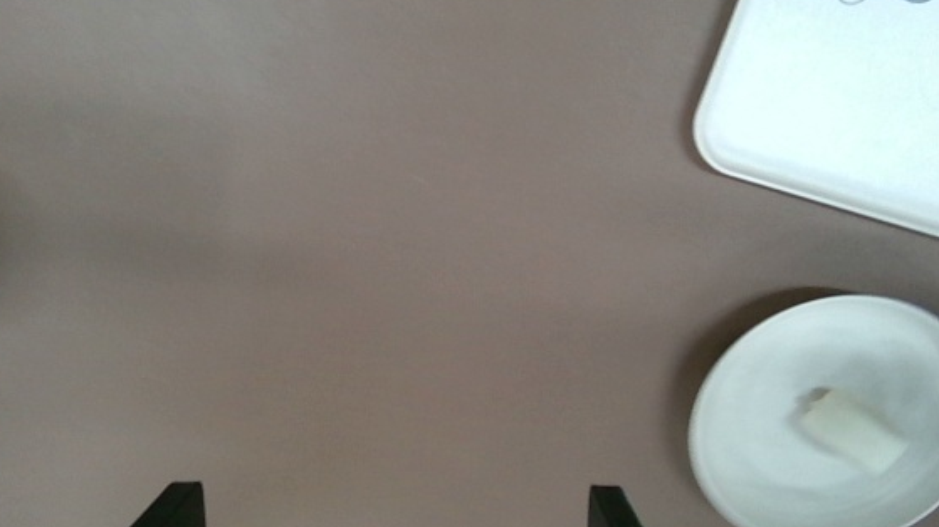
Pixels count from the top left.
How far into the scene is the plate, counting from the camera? 492 millimeters
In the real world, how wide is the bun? 37 millimeters
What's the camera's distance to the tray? 427 millimeters
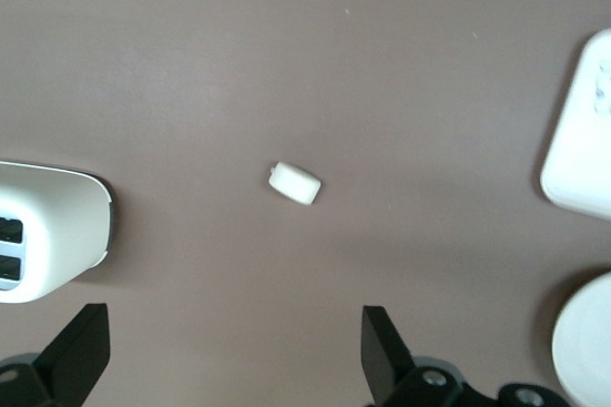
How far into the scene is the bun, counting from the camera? 552 millimeters
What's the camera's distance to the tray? 537 millimeters
